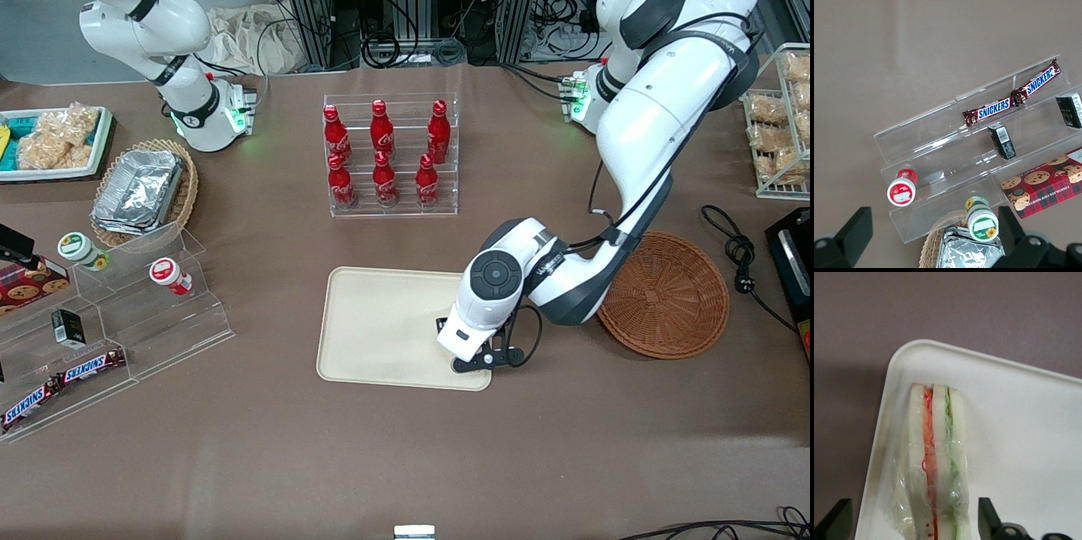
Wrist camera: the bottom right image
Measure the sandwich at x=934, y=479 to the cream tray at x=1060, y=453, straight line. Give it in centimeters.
14.6 centimeters
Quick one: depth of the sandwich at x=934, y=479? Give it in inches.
7.3 inches
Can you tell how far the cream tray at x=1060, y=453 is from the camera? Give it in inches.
10.1 inches
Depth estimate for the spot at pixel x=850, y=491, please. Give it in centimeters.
25.9 centimeters
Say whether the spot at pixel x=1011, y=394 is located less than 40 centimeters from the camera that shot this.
Yes
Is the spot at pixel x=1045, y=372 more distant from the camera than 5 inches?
Yes
